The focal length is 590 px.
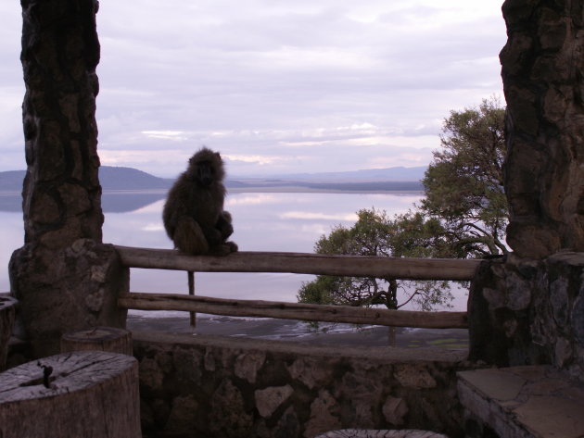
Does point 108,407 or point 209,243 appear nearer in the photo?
point 108,407

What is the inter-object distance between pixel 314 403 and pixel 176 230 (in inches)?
69.8

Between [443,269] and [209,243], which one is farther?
[209,243]

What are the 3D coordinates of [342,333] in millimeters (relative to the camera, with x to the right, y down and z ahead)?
(1004, 2285, 11656)

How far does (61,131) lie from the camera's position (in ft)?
14.5

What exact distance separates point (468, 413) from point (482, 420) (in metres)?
0.18

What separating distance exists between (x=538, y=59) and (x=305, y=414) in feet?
8.52

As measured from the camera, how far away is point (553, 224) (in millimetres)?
3289

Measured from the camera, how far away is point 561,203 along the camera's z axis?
3240mm

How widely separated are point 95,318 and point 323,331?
7.25 meters

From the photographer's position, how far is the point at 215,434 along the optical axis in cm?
405

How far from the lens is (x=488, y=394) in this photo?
2.78 m

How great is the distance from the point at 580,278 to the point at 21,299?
152 inches

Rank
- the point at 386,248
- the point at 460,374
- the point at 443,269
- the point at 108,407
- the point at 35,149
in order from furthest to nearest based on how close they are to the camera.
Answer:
1. the point at 386,248
2. the point at 35,149
3. the point at 443,269
4. the point at 460,374
5. the point at 108,407

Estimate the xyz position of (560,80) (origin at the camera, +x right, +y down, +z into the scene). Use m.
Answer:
(1.48, -0.77, 3.23)

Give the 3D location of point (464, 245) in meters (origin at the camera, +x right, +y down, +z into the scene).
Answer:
(3.27, 0.51, 11.09)

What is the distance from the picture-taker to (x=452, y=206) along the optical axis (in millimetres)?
11211

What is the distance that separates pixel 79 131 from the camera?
4492 mm

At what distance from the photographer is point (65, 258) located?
14.7 ft

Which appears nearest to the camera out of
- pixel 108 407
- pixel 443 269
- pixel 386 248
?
pixel 108 407

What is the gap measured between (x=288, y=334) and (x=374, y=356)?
7729mm

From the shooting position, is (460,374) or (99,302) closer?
(460,374)

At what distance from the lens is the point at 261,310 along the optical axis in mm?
4145
